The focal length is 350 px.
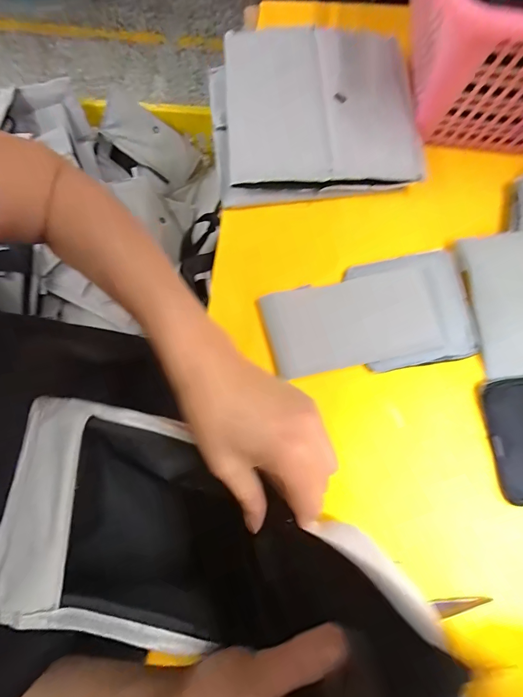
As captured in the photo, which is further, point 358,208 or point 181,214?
point 181,214

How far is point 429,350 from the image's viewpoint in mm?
388

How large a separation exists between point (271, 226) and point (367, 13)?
1.226 feet

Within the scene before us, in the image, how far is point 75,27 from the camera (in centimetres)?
134.4

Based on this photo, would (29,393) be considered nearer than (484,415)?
Yes

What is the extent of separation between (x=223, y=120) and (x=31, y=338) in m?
0.351

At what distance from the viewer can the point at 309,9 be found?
0.508m

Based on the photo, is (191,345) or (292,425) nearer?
(292,425)

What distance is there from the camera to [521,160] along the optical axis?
0.446 meters

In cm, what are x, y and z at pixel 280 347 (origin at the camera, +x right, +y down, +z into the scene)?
(2.0, -0.1, 38.9)

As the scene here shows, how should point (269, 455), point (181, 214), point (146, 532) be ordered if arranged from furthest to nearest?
1. point (181, 214)
2. point (146, 532)
3. point (269, 455)

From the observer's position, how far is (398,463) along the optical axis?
40.0cm

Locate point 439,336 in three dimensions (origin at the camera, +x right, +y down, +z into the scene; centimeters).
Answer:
(19.7, -1.3, 39.1)

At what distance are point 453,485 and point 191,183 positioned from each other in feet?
2.797

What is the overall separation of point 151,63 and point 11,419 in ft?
5.274

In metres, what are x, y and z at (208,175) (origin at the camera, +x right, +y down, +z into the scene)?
(-0.128, -0.424, 0.860)

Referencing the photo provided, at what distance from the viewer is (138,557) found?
30.7cm

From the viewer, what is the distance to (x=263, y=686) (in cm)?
19.7

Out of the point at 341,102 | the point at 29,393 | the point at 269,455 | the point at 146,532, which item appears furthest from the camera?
the point at 341,102

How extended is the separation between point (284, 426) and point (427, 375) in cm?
24.8

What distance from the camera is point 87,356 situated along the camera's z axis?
0.306m

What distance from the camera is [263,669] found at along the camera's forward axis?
0.201m

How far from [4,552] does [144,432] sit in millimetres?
97
